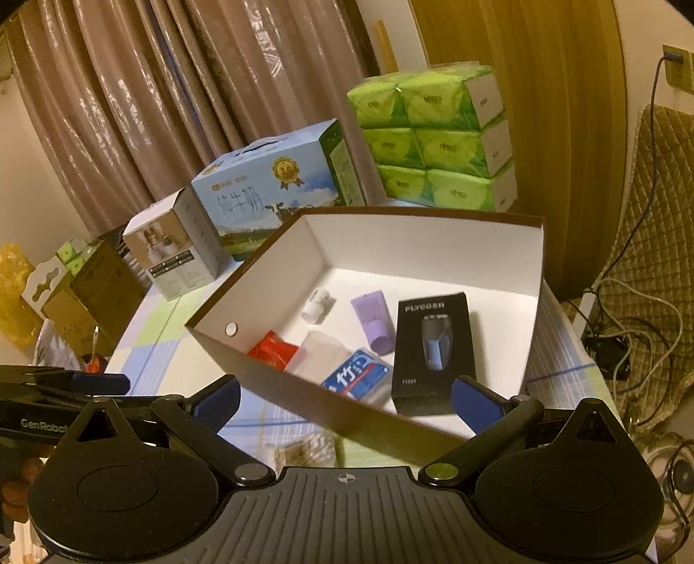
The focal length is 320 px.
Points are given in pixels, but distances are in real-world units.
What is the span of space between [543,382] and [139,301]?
1573 mm

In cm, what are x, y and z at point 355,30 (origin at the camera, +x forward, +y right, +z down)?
(97.6, 4.1, -109.1)

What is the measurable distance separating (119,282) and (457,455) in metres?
1.537

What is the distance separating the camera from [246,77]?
3.619 ft

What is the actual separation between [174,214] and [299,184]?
0.243 metres

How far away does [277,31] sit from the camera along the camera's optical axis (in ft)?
3.105

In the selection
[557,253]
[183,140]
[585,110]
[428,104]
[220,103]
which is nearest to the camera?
[428,104]

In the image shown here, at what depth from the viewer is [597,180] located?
580mm

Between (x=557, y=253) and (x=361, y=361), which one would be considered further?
(x=557, y=253)

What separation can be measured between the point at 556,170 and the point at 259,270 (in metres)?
0.660

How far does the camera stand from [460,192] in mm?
499

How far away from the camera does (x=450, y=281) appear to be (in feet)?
1.379

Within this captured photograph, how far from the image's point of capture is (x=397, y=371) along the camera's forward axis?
0.302 metres

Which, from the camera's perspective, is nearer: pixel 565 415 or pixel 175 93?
pixel 565 415

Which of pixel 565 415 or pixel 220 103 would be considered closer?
pixel 565 415

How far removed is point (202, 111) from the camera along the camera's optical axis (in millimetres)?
1132

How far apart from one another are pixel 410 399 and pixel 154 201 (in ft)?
5.408

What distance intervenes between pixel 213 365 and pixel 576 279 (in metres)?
0.943

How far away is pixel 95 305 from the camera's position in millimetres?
1002

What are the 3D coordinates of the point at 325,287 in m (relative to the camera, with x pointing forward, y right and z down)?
(0.502, -0.030, -0.020)

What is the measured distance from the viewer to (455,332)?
0.311 metres

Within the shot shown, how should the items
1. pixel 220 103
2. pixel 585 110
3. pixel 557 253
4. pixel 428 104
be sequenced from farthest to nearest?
pixel 220 103 → pixel 557 253 → pixel 585 110 → pixel 428 104

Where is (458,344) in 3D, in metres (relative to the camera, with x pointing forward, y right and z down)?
(0.300, 0.109, 0.043)
